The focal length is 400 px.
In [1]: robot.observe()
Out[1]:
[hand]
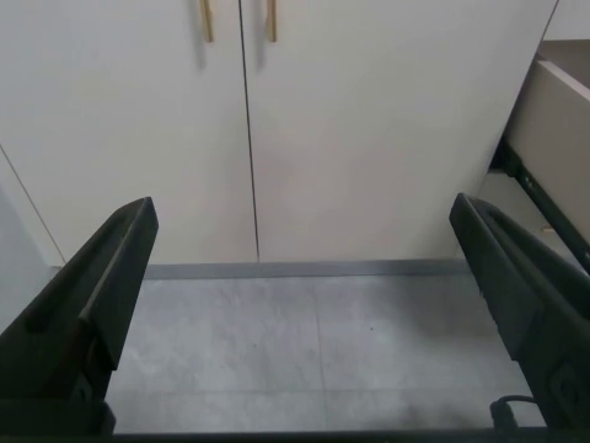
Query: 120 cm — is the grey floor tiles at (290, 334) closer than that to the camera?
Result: Yes.
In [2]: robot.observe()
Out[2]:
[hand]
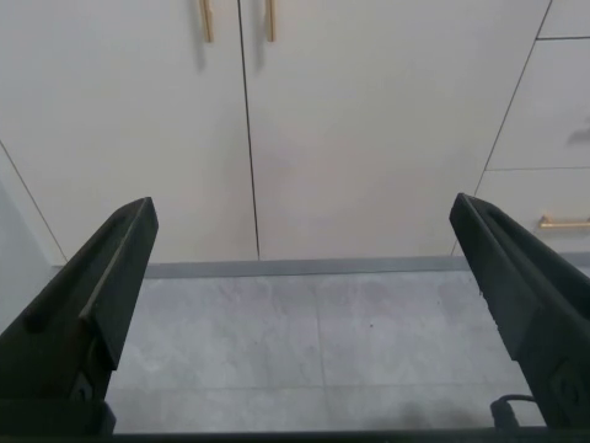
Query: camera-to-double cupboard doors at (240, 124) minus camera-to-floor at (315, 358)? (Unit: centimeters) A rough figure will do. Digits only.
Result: -19
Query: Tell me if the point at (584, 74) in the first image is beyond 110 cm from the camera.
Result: No.
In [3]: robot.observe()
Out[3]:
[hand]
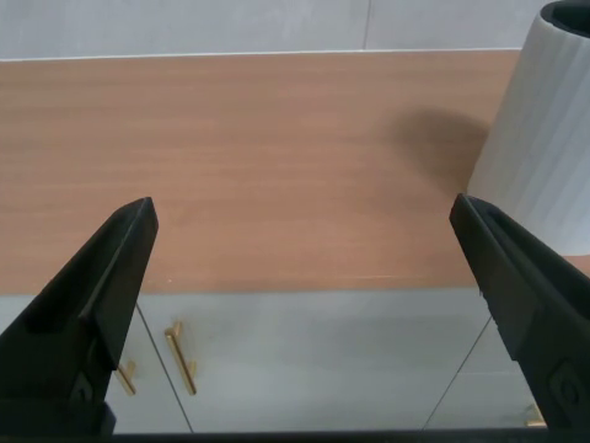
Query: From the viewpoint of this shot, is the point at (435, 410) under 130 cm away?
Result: Yes.
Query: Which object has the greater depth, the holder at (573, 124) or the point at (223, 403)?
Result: point at (223, 403)
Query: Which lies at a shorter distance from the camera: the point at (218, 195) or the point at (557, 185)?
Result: point at (557, 185)
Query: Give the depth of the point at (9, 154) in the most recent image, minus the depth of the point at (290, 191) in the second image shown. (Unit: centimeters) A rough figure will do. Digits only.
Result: -20
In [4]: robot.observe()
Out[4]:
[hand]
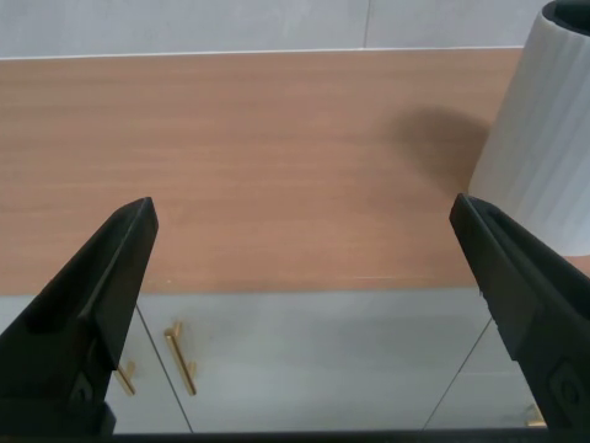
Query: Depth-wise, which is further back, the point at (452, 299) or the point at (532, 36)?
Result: point at (452, 299)
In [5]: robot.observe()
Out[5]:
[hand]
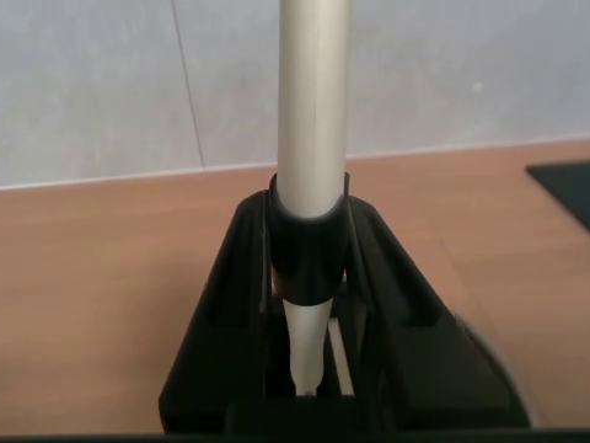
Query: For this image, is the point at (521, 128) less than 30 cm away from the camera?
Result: No.
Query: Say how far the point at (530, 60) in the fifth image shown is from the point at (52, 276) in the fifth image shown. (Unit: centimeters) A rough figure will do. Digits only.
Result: 72
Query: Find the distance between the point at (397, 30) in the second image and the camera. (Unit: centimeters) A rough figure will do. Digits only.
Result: 54
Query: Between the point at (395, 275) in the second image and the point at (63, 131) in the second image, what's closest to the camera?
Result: point at (63, 131) in the second image
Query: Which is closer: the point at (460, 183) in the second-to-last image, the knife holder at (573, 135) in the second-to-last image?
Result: knife holder at (573, 135) in the second-to-last image
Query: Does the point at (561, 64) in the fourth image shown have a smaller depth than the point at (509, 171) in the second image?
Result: Yes.
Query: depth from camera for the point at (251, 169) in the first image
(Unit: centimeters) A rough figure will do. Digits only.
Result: 68
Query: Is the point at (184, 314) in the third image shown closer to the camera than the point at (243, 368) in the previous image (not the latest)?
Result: Yes.
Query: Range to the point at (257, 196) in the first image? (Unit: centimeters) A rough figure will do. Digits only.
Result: 72
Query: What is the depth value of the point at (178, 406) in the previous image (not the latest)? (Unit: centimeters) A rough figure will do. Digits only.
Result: 60
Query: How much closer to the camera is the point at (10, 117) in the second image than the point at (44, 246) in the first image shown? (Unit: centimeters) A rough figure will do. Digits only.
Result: 20
